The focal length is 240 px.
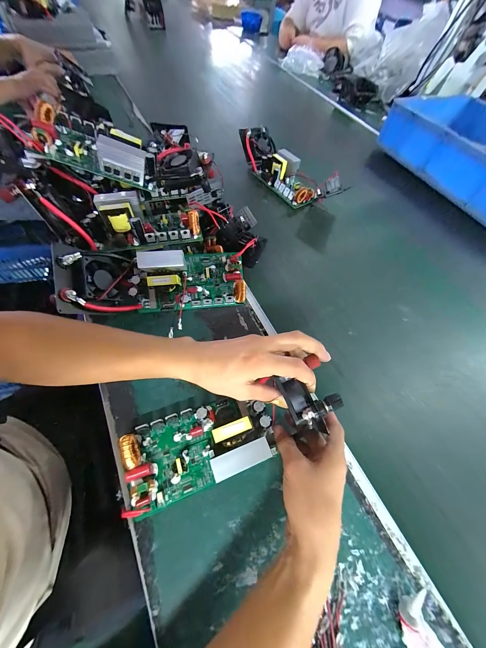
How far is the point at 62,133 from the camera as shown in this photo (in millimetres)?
431

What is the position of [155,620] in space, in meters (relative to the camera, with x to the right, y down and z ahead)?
(-0.088, 0.301, 0.242)

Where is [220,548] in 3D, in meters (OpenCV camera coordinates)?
(-0.025, 0.256, 0.272)

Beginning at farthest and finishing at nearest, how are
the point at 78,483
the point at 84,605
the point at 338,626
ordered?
the point at 78,483 > the point at 84,605 > the point at 338,626

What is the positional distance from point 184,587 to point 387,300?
729 mm

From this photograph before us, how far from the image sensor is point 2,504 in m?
0.280

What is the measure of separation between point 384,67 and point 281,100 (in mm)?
409

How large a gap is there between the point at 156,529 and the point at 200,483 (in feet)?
0.220

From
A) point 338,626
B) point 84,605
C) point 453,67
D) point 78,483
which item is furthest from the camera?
point 453,67

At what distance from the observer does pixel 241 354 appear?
25.3 cm

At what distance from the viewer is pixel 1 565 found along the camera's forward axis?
255mm

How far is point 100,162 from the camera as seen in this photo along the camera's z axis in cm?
40.5

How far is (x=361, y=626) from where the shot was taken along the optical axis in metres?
0.250

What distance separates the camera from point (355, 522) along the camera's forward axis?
0.293 metres

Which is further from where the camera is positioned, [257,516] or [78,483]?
[78,483]

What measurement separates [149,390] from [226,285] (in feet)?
0.706

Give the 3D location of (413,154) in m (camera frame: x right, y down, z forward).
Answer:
(0.503, -0.499, 0.703)

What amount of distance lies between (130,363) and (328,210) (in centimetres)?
58.1

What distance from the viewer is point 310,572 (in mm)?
190

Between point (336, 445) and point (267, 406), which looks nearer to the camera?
point (336, 445)

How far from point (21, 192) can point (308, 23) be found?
158.0 centimetres

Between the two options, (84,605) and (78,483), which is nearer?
(84,605)

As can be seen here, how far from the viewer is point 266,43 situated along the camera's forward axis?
1351mm
